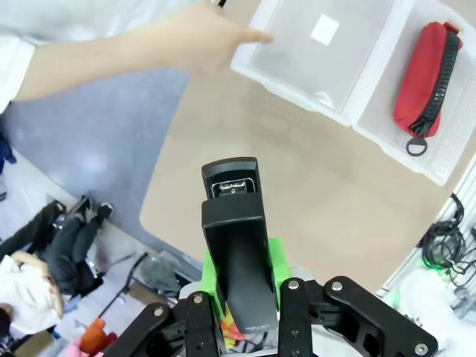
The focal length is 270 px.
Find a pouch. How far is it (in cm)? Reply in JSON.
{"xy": [423, 78], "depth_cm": 33.8}
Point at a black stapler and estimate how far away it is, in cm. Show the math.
Location: (232, 224)
Edge pixels: (208, 251), (268, 242)
Size in the image = √((268 − 208)² + (251 − 242)²) = 61 px
Real size ≈ 2.6 cm
Depth = focal length × real size ÷ size in the image = 270 × 2.6 ÷ 61 = 11.5 cm
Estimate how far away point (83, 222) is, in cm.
132.0
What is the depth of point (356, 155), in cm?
47.2
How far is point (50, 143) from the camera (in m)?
1.388
